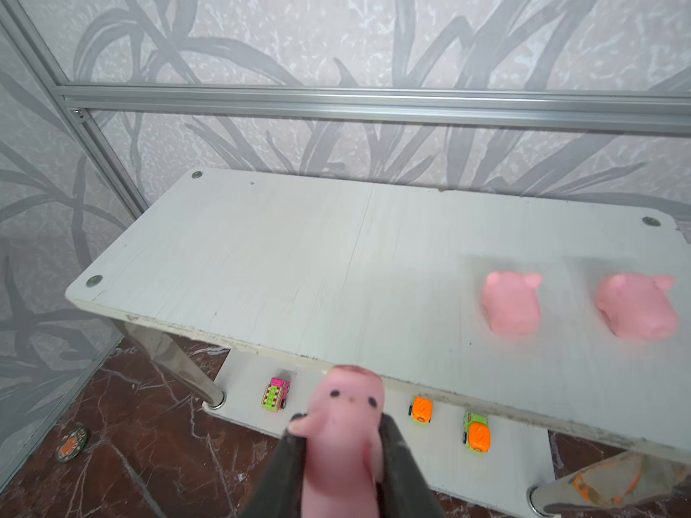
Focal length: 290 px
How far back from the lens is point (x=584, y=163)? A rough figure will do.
41 centimeters
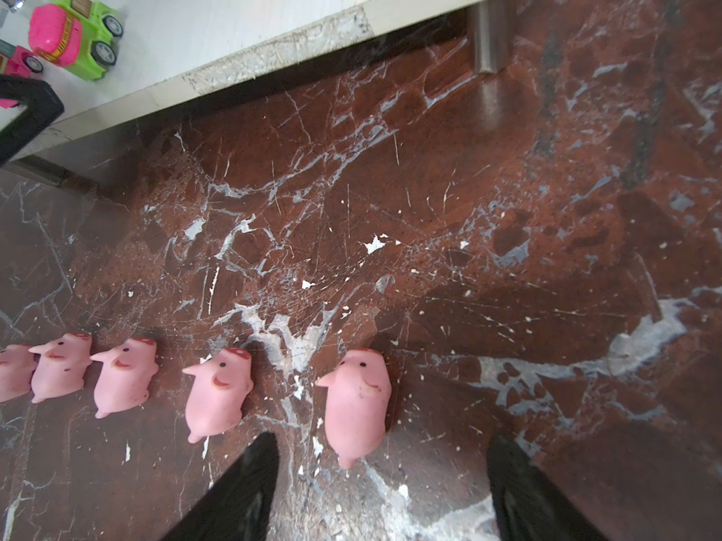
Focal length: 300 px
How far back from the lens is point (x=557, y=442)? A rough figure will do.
13 centimeters
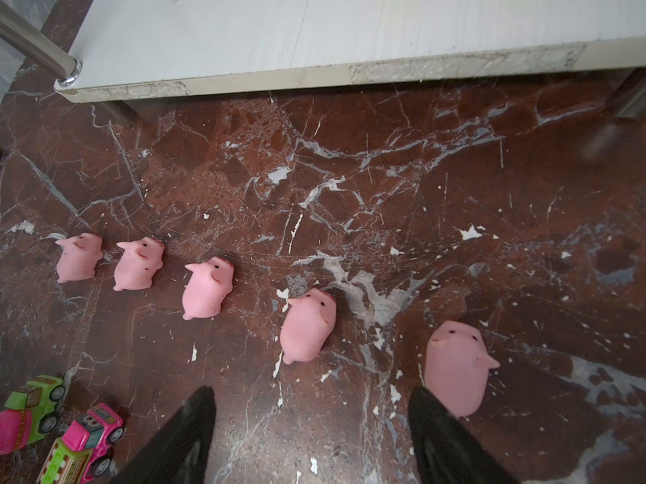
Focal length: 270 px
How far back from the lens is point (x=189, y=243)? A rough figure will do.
25 centimeters
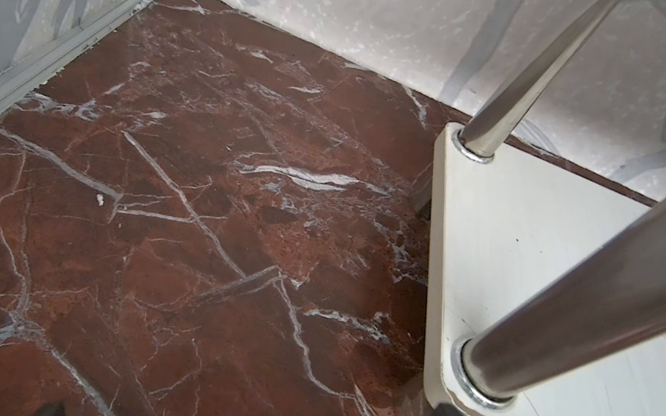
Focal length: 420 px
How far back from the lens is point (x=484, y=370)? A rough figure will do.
20 centimeters
